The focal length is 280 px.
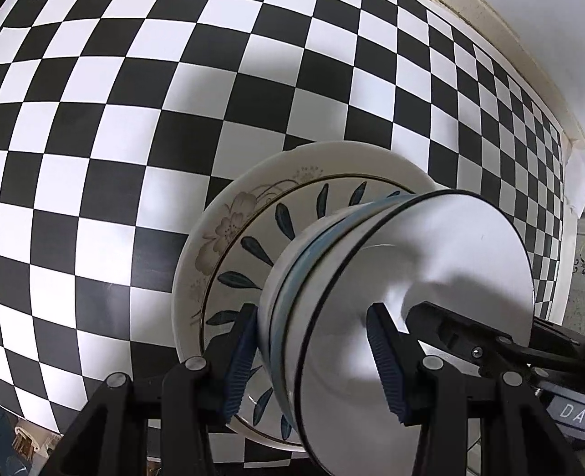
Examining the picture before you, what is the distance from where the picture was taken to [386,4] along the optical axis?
195mm

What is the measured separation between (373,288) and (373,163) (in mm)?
69

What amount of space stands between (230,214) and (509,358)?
0.449 feet

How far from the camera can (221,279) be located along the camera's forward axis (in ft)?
0.438

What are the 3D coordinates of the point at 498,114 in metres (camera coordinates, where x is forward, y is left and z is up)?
(0.250, -0.250, 0.153)

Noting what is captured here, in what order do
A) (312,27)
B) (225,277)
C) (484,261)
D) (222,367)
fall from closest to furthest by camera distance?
(222,367) → (484,261) → (225,277) → (312,27)

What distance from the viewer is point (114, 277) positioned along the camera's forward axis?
0.149 m

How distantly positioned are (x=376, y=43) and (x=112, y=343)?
308 millimetres

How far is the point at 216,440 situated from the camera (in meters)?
0.172

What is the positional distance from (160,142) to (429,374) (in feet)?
0.582

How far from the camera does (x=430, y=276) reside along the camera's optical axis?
12.1 centimetres

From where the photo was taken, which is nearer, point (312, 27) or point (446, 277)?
point (446, 277)

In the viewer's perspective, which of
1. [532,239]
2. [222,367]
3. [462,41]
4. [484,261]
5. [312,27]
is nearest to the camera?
[222,367]

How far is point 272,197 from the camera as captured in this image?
0.449ft

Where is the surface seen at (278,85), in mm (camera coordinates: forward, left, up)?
(172, 11, 104)

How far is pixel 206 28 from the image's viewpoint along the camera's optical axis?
152 mm

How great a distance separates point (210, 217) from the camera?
13.1cm

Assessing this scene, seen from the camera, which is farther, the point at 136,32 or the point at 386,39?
the point at 386,39

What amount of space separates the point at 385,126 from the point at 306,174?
0.105 meters

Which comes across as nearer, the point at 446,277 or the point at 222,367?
the point at 222,367

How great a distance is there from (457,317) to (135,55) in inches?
9.59

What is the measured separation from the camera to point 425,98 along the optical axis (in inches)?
8.31

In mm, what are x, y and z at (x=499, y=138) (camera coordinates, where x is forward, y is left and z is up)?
(250, -243, 119)
